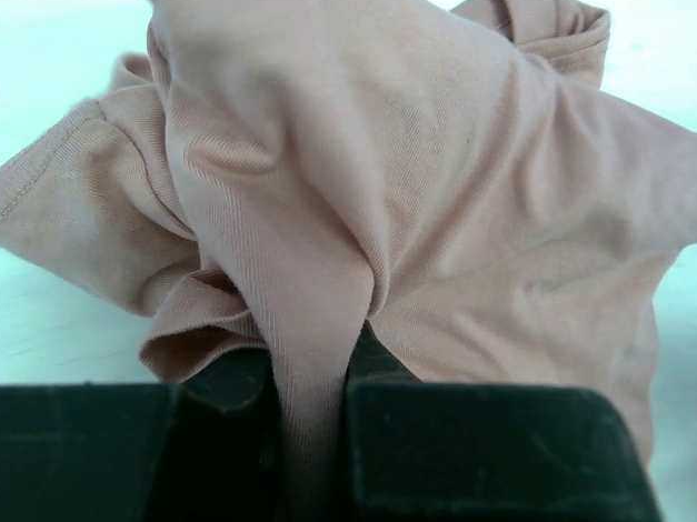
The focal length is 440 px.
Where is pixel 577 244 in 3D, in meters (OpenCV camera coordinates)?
(0.095, -0.007, 0.182)

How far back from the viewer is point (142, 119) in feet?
0.405

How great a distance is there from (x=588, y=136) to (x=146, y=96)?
168 millimetres

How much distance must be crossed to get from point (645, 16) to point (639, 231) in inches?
4.00

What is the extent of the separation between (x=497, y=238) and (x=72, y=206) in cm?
14.4

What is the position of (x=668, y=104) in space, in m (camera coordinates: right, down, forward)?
(0.148, -0.072, 0.203)

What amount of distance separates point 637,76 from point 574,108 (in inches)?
1.89

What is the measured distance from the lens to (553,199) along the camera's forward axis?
17.4 cm

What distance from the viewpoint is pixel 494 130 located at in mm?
161

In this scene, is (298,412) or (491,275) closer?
(298,412)

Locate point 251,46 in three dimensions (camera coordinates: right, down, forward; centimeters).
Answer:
(-2.7, -6.1, 12.2)

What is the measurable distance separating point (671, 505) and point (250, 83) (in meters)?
0.263

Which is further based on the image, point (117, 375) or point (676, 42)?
point (676, 42)

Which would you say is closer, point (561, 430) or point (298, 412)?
point (561, 430)

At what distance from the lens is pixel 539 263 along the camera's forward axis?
0.587ft

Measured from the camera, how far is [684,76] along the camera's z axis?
204mm

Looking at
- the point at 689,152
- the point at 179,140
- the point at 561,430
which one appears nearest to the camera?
the point at 561,430

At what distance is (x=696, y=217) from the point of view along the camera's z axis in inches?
7.37

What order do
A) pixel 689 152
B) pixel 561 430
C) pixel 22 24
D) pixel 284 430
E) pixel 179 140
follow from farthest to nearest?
pixel 689 152 → pixel 22 24 → pixel 179 140 → pixel 284 430 → pixel 561 430

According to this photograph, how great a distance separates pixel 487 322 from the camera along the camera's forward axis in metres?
0.174

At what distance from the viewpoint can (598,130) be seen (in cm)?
18.4

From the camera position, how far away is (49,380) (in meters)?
0.163

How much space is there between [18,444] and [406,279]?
13.1 cm
